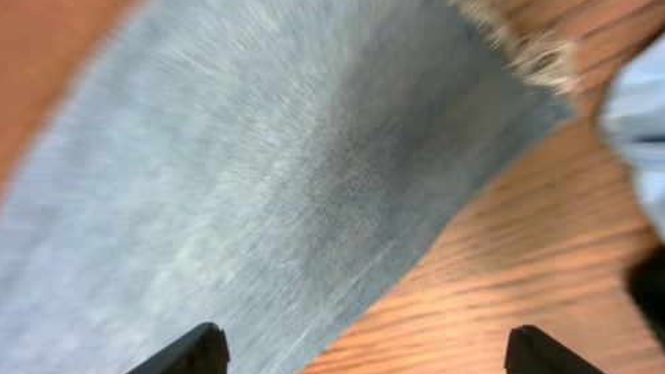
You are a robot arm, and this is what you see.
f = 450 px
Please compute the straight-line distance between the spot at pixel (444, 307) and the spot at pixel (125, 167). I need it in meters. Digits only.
0.170
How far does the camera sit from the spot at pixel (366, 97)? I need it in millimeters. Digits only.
183
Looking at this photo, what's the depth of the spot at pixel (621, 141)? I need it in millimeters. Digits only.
164
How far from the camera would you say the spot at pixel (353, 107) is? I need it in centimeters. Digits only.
18.6
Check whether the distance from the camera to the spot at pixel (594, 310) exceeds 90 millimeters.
Yes
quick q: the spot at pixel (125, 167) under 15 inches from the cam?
Yes
